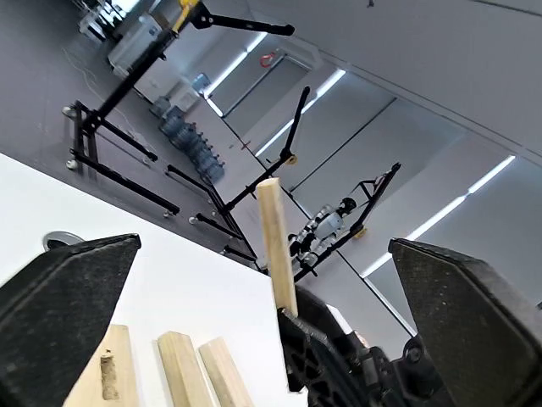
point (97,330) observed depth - 7 centimeters
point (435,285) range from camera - 7 centimeters
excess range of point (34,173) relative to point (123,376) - 12 centimeters
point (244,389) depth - 34 centimeters
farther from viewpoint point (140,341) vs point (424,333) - point (140,341)
